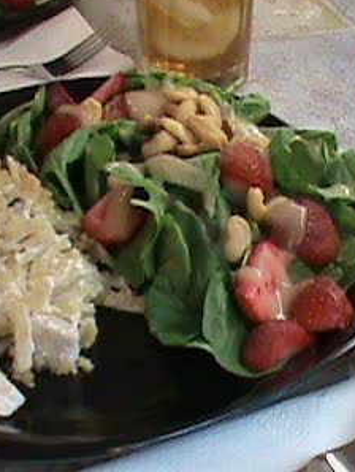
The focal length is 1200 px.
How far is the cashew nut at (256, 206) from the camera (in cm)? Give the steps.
Edges: (252, 186), (258, 222)
Physical size ~ 2.3 cm
Size in pixels = sqrt((258 - 252)**2 + (222 - 186)**2) = 36 px
Distance = focal length * physical size / size in pixels = 1200 * 2.3 / 36 = 76.7 cm
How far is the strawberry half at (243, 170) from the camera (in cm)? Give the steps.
Edges: (243, 140), (243, 194)
Physical size ~ 3.6 cm
Size in pixels = 194 - 140 = 54 px
Distance = focal length * physical size / size in pixels = 1200 * 3.6 / 54 = 80.0 cm
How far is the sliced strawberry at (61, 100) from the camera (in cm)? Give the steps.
Edges: (47, 108), (74, 98)
Physical size ~ 2.1 cm
Size in pixels = sqrt((74 - 47)**2 + (108 - 98)**2) = 29 px
Distance = focal length * physical size / size in pixels = 1200 * 2.1 / 29 = 86.9 cm
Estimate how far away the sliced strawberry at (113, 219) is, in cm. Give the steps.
Edges: (132, 188), (87, 234)
Physical size ~ 4.1 cm
Size in pixels = sqrt((132 - 87)**2 + (234 - 188)**2) = 64 px
Distance = focal length * physical size / size in pixels = 1200 * 4.1 / 64 = 76.9 cm
